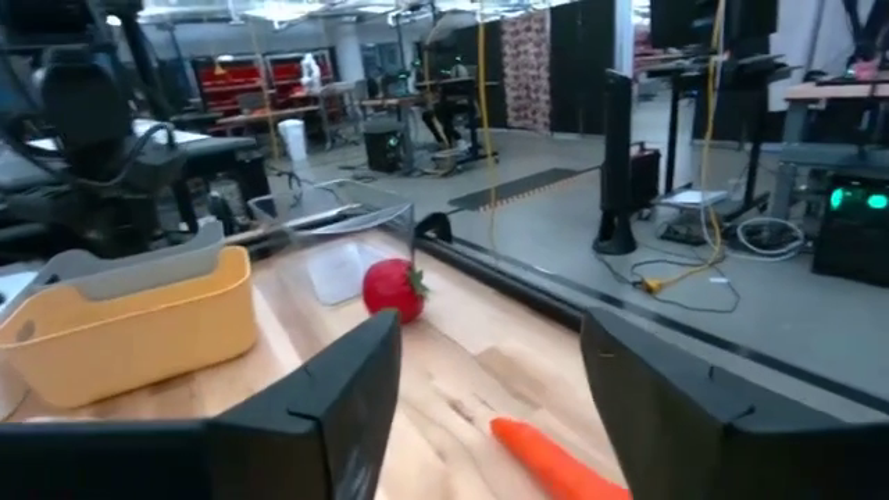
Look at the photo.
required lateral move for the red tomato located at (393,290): left
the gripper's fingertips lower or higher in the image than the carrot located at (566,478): higher
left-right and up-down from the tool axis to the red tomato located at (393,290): left 3 inches and down 6 inches
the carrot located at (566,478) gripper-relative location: right 2 inches, down 6 inches and forward 4 inches
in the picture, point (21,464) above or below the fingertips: below
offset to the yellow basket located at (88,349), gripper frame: left 13 inches, down 6 inches and forward 9 inches
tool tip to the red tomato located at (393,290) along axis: 13 inches
